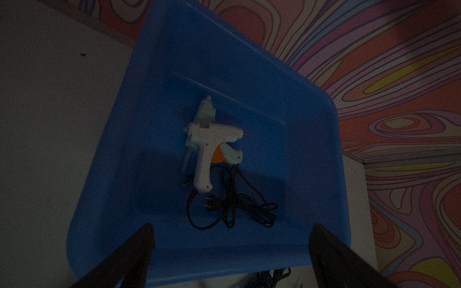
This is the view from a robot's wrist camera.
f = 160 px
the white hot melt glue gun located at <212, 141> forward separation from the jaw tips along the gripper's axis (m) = 0.18
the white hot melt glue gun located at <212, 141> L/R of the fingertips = left
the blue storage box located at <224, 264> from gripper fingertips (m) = 0.10
